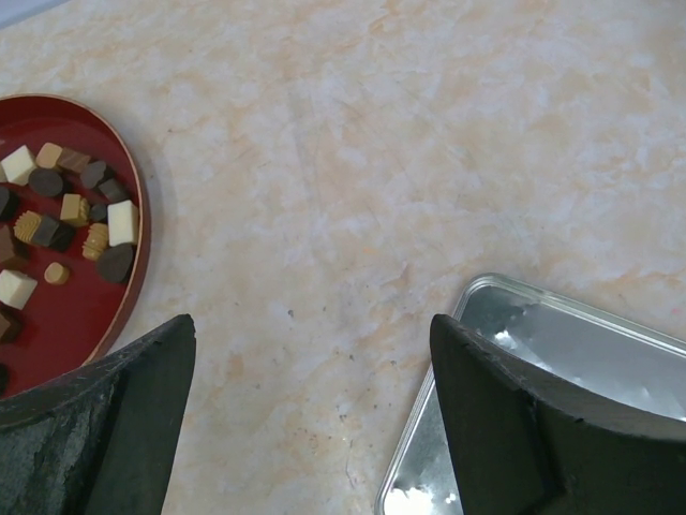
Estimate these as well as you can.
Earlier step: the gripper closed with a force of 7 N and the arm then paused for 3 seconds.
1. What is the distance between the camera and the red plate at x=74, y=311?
Roughly 14.8 in
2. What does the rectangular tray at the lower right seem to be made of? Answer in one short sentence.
It seems to be made of shiny, silver-coloured metal.
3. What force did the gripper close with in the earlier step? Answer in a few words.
A force of 7 N
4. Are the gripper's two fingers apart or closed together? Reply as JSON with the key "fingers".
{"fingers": "apart"}
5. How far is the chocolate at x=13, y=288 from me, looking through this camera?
Roughly 14.7 in
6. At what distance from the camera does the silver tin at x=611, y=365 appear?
Roughly 11.9 in
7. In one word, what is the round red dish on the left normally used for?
Serving
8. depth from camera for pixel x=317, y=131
Roughly 15.3 in
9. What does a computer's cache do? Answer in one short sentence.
It keeps frequently used data close at hand so it can be reached faster.
